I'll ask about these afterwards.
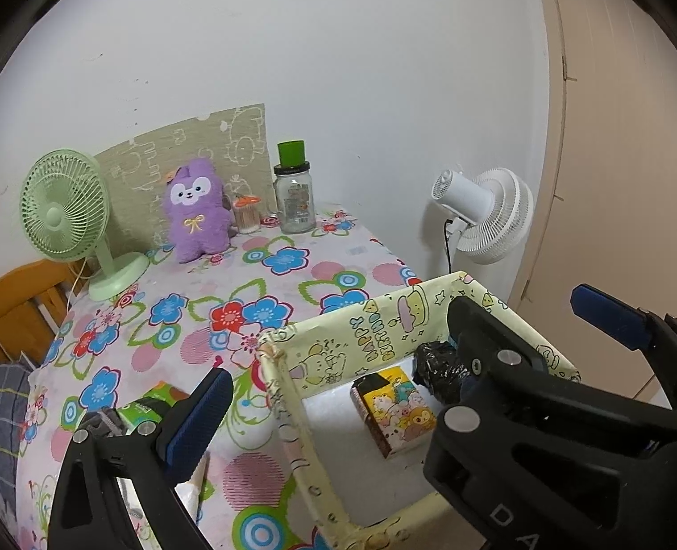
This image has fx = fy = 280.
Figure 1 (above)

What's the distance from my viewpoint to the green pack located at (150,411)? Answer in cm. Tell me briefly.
18.8 cm or so.
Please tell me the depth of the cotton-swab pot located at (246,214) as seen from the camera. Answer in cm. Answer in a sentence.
The cotton-swab pot located at (246,214) sits about 56.1 cm away.
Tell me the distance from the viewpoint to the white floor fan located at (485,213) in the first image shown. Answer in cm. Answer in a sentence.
The camera is 63.5 cm from the white floor fan located at (485,213) in the first image shown.
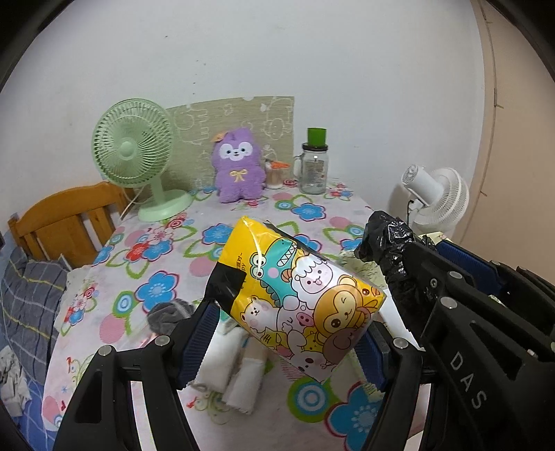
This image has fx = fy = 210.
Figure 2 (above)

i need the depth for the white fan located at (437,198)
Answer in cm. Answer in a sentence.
Its depth is about 61.4 cm.
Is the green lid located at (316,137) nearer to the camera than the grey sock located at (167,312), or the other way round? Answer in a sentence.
It looks like the grey sock is nearer.
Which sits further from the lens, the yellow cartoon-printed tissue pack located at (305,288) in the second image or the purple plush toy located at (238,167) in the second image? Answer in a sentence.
The purple plush toy is deeper.
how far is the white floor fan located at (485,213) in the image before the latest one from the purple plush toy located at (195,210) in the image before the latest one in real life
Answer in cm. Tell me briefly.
Around 68.3 cm.
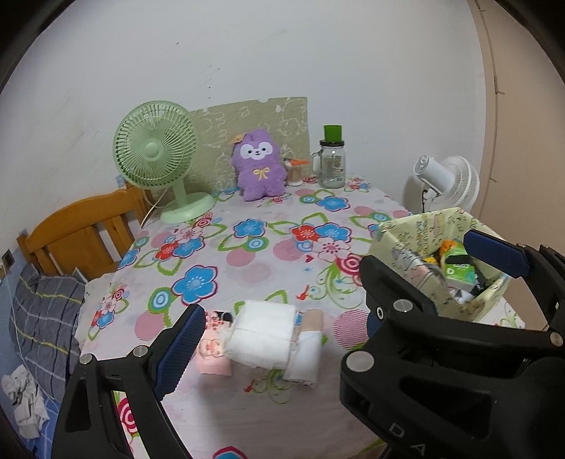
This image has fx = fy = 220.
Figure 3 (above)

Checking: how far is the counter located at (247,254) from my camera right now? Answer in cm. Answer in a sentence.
Its depth is about 38.6 cm.
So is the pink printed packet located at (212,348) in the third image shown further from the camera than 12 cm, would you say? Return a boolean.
true
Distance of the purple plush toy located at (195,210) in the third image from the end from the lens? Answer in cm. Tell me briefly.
47.8 cm or so.
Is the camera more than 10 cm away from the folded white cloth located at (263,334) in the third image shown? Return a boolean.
true
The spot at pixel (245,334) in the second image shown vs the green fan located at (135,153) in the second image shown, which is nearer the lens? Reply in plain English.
The spot at pixel (245,334) in the second image shown, by the look of it.
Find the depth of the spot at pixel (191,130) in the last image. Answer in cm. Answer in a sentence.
That's 39.6 cm.
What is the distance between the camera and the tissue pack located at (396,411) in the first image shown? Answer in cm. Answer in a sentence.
The camera is 19.8 cm from the tissue pack located at (396,411) in the first image shown.
